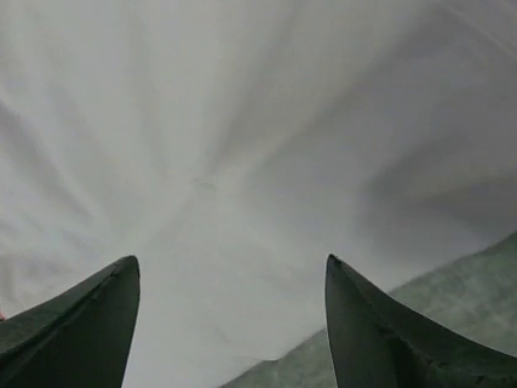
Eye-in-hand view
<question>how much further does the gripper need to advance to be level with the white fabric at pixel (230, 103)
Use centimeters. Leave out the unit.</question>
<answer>5.7</answer>
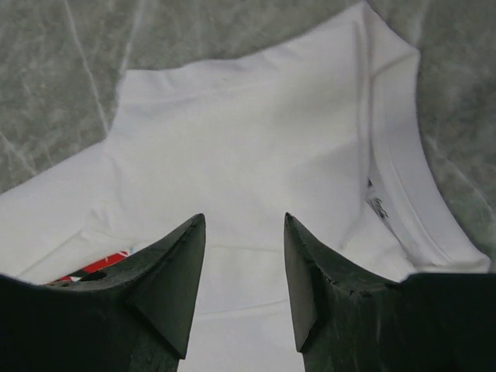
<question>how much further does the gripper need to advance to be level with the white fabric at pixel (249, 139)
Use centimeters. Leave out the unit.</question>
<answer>9.5</answer>
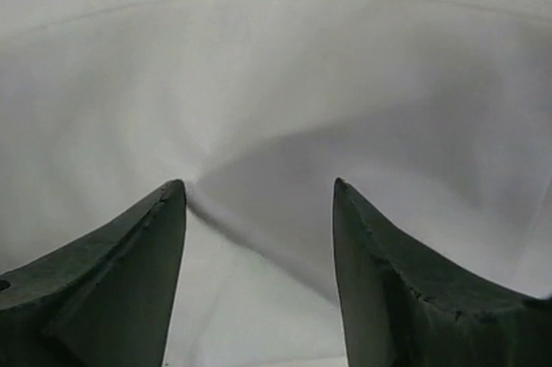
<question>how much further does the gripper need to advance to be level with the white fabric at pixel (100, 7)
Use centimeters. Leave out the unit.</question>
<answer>6.4</answer>
